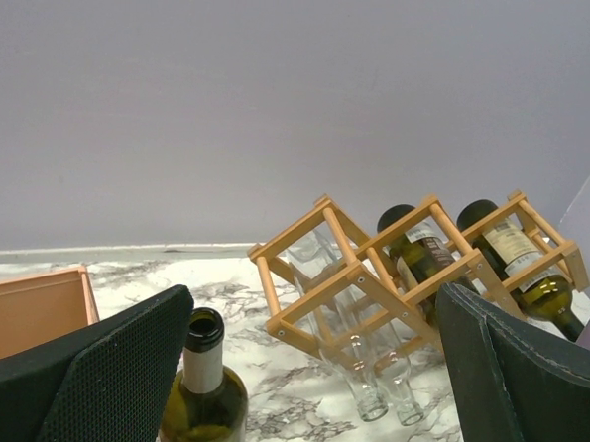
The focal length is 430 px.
### How far should the hand move laterally to line up with the wine bottle at x=418, y=254 in centimeters?
right: 12.3

### How far ahead of your fingertips is the wine bottle at x=418, y=254, counting only the way the gripper faces in centimeters?
27.3

